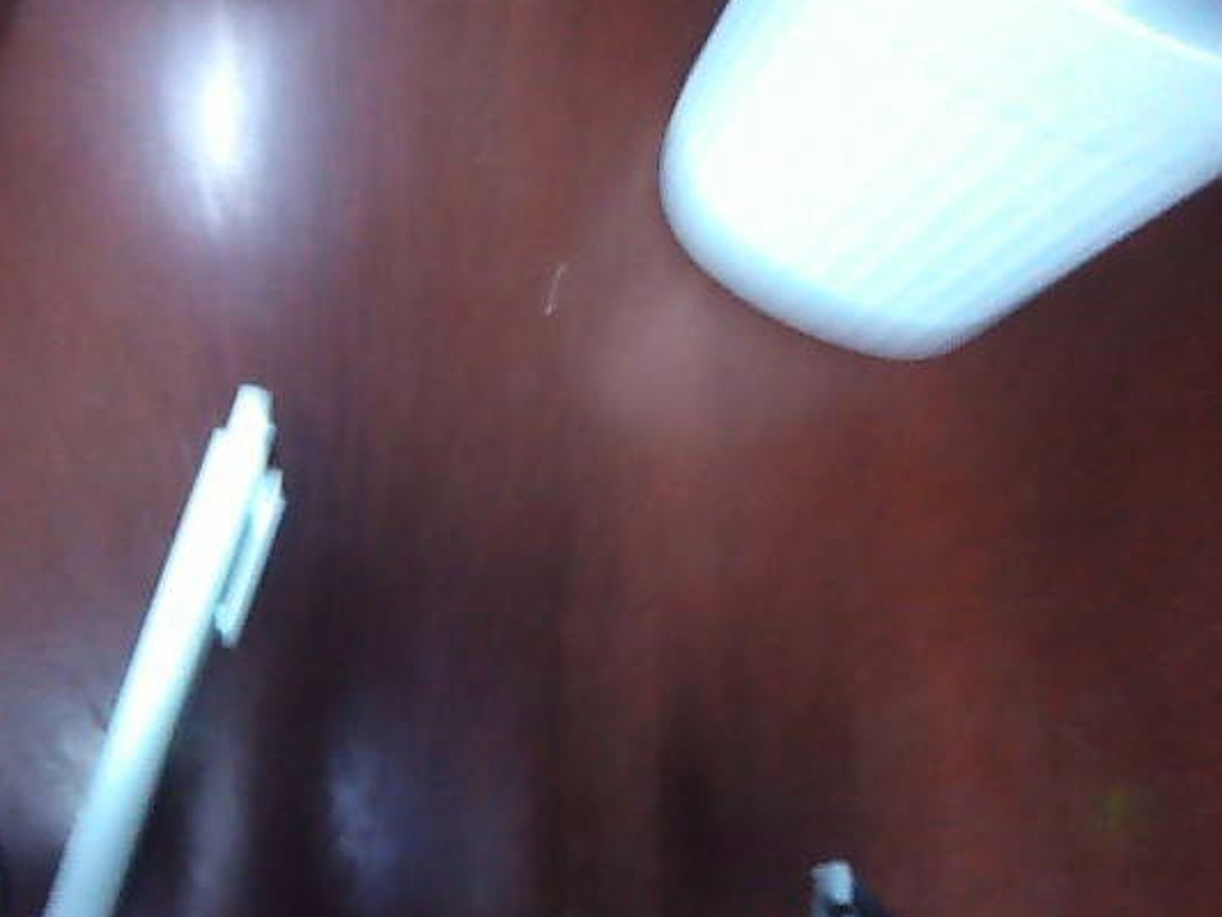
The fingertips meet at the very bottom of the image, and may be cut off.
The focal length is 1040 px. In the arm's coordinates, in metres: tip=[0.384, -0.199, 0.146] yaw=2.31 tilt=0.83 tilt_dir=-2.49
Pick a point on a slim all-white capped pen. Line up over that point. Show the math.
Slim all-white capped pen: pixel (161, 697)
Going straight down, the gripper lands at: (395, 851)
Offset right in the image ≈ -0.040 m
Offset up in the image ≈ 0.024 m
Image right, in the arm's axes = (cos(yaw), sin(yaw)) = (cos(2.31), sin(2.31)) = (-0.674, 0.739)
Image up, in the arm's axes = (-sin(yaw), cos(yaw)) = (-0.739, -0.674)
Move = offset right × image right + offset up × image up = -0.040 × (-0.674, 0.739) + 0.024 × (-0.739, -0.674) = (0.009, -0.046) m
Goal = tip + move = (0.384, -0.199) + (0.009, -0.046) = (0.393, -0.245) m
Distance to move = √(0.009² + (-0.046)²) = 0.047 m
Lined up before the move (within 0.02 m)? 0.047 ≥ 0.02, so no
